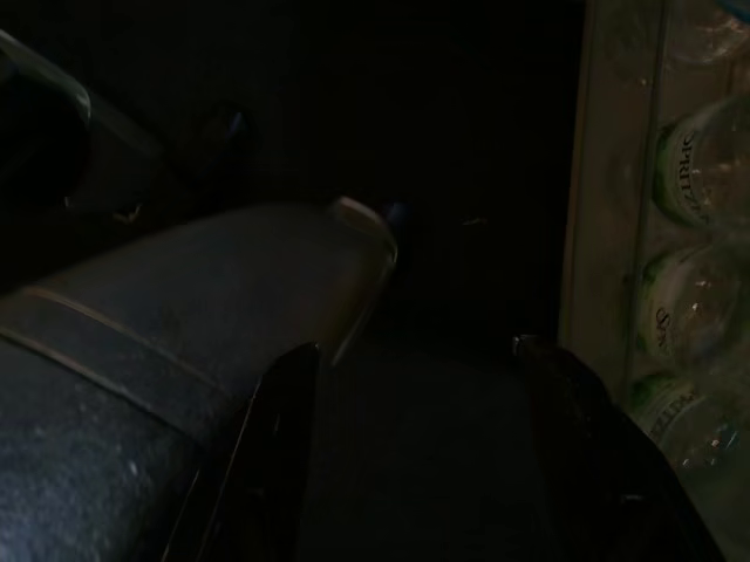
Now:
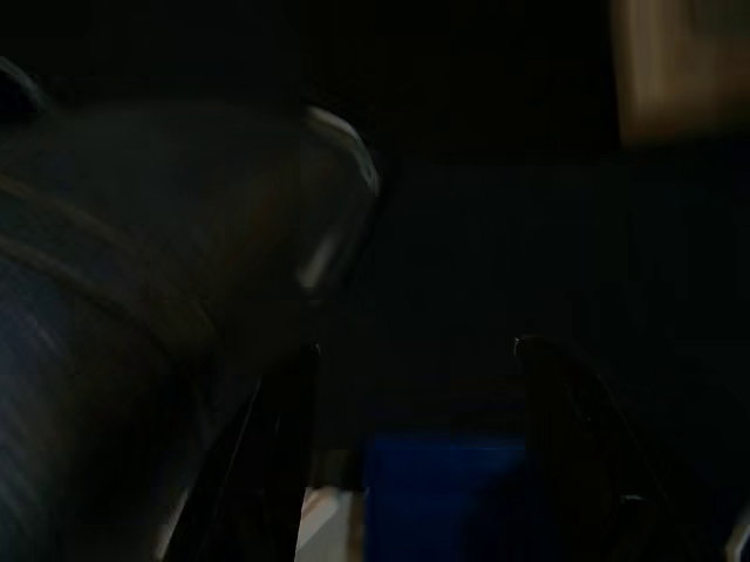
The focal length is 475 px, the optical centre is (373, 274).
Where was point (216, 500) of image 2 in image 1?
on the gripper
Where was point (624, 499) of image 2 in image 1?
on the gripper
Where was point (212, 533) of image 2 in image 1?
on the gripper
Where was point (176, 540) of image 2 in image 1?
on the gripper
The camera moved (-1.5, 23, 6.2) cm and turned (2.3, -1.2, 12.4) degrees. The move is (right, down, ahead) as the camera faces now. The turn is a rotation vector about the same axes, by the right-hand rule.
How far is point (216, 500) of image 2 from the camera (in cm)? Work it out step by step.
In image 1: it moves with the camera, so can't triangulate
Depth ≈ 6.7 cm
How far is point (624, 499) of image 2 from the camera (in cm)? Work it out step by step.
In image 1: it moves with the camera, so can't triangulate
Depth ≈ 6.6 cm
